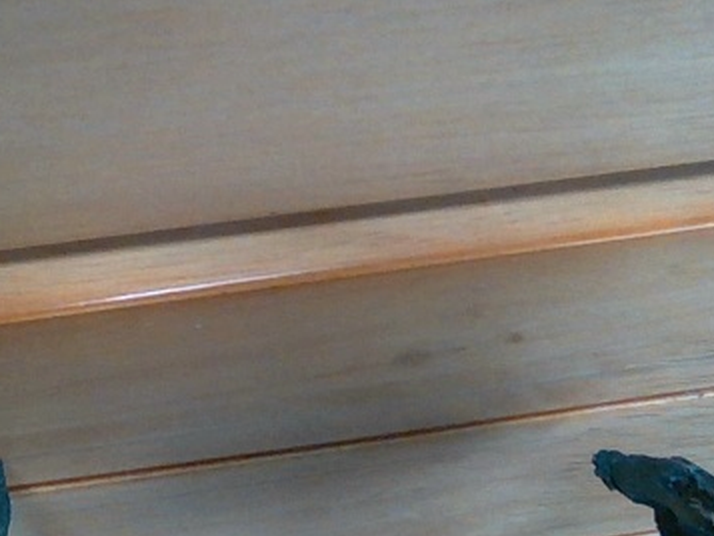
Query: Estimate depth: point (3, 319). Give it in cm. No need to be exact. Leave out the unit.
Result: 7
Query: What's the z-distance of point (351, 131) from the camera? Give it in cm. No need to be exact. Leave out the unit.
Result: 7
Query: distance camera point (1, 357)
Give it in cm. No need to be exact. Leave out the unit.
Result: 7
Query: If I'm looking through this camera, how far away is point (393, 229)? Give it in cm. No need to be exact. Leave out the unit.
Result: 7
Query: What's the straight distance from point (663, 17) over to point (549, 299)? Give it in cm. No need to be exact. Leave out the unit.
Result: 3
